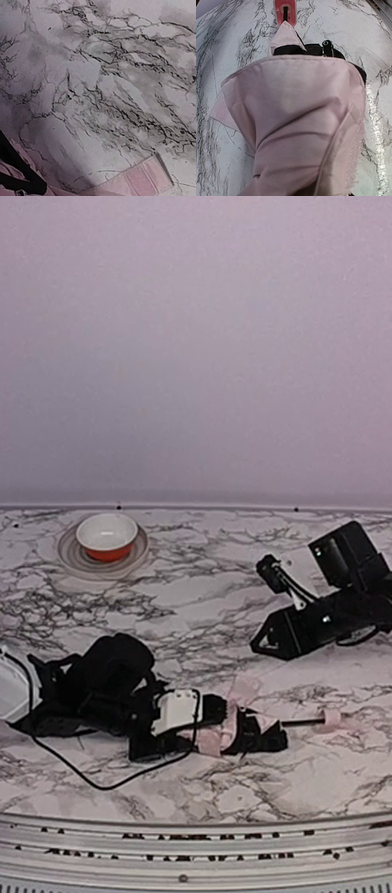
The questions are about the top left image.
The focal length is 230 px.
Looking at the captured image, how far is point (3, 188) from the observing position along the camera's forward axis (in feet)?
0.597

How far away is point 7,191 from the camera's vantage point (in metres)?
0.180

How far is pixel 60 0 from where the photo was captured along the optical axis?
275 mm

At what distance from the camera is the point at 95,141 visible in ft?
0.677

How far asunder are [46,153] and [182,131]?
0.469ft

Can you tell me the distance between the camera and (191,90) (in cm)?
17.0

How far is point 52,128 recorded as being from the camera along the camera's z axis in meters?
0.236

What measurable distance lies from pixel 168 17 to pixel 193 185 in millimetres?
149

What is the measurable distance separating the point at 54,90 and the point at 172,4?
15.1cm

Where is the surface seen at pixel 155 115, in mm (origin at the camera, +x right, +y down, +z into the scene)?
(47, 15, 182)

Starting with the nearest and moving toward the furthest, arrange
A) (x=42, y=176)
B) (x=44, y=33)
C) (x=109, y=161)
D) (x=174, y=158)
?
1. (x=174, y=158)
2. (x=109, y=161)
3. (x=42, y=176)
4. (x=44, y=33)

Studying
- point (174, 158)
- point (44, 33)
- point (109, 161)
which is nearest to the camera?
point (174, 158)

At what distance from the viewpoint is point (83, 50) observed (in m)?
0.235

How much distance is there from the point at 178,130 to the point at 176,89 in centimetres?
3.3

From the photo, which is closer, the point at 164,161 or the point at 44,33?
the point at 164,161

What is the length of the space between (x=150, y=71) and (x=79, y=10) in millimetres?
123

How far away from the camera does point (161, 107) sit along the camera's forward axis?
0.181m

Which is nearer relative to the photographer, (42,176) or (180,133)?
(180,133)

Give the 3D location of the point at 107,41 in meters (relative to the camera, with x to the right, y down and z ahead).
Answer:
(0.008, -0.056, 0.222)

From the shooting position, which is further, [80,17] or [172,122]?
[80,17]

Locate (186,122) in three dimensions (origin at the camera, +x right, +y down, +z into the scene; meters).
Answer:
(0.069, 0.019, 0.167)

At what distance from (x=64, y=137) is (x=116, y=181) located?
0.071m

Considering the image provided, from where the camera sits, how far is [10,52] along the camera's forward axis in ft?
1.012
